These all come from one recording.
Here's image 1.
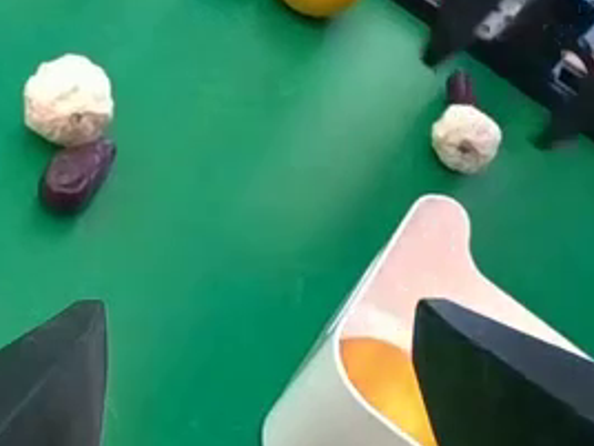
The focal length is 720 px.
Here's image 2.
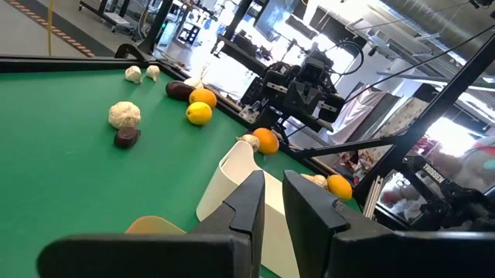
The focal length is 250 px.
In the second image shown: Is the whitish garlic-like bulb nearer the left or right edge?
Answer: left
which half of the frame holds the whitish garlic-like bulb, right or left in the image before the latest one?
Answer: right
